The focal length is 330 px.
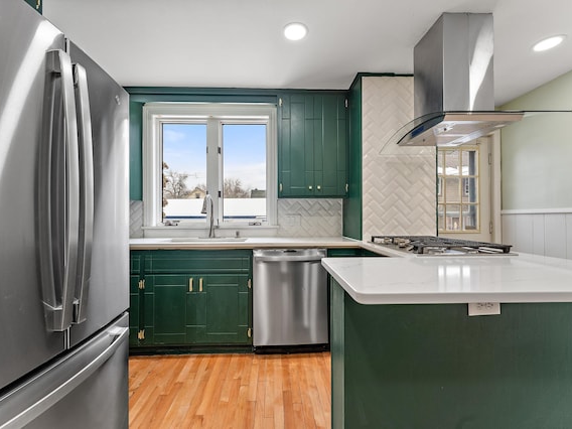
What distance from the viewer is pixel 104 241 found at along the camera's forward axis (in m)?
1.16

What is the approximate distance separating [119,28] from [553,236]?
3.85 m

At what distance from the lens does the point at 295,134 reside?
3.22 metres

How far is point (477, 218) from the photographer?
12.0 feet

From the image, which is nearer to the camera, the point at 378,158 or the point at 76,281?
the point at 76,281

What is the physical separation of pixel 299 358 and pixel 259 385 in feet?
1.75

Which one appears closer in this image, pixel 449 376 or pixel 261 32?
pixel 449 376

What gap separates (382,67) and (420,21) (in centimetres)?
71

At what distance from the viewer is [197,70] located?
9.24 ft

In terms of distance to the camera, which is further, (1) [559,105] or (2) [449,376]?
(1) [559,105]

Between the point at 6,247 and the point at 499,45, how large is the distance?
3.04 metres

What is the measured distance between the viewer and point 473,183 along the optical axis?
368cm

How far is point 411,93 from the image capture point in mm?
2894

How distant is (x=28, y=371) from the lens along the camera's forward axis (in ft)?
2.69

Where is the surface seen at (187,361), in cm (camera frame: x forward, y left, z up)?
(260, 78, -117)

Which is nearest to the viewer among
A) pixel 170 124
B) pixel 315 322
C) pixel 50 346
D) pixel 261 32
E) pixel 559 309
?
pixel 50 346

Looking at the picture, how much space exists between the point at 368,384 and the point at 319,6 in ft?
6.51

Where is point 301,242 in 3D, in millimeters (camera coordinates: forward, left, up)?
(2862, -136, -242)

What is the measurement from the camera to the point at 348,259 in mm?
1546

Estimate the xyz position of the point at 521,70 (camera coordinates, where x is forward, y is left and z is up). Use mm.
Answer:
(2790, -2001, 1222)

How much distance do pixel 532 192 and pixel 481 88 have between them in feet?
6.00

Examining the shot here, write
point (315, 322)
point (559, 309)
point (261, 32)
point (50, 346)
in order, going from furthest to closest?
1. point (315, 322)
2. point (261, 32)
3. point (559, 309)
4. point (50, 346)

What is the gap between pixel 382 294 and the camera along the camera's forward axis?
34.9 inches
